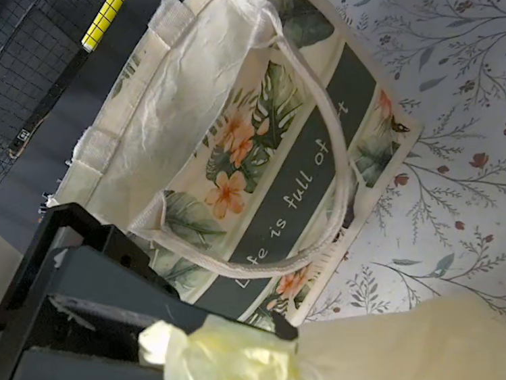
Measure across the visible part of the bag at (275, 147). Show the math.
Physical size: about 29.8 cm
Edges: (131, 56), (372, 208)
Size in the image = sqrt((372 - 131)^2 + (208 - 56)^2) = 285 px
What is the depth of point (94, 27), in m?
0.502
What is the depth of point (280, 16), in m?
0.357
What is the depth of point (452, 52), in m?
0.507
